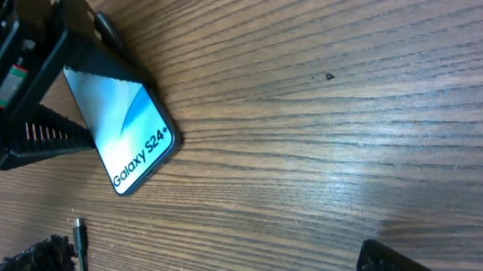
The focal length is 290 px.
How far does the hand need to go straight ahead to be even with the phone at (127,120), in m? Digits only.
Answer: 0.146
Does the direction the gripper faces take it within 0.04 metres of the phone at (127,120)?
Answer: No
